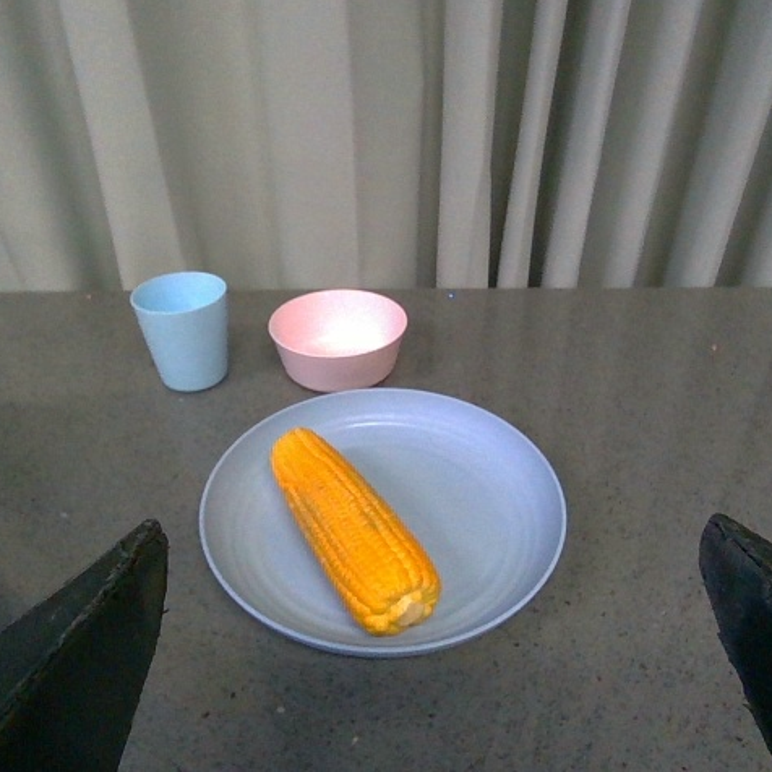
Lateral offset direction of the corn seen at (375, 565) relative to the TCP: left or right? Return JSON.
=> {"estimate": "left"}
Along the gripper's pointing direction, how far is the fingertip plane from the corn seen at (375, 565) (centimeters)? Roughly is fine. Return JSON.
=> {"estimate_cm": 17}
